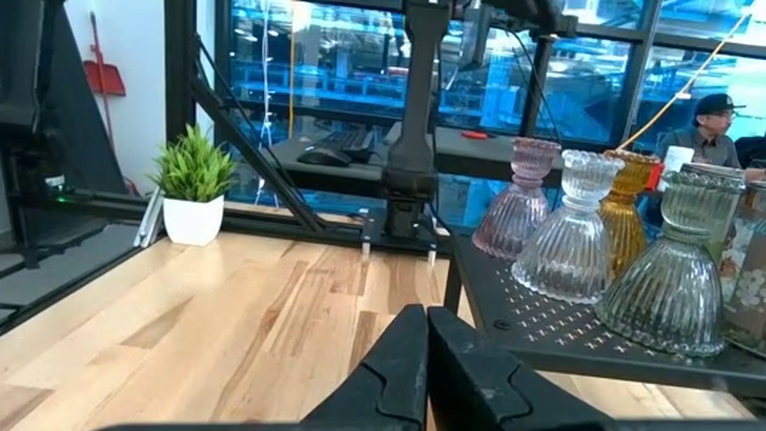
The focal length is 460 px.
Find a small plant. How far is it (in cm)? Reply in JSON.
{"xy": [197, 166], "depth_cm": 66.1}
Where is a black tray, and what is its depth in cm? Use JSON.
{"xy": [548, 328], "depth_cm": 25.8}
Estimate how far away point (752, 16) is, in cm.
268.0
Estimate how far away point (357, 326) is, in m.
0.51
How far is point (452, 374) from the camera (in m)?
0.08
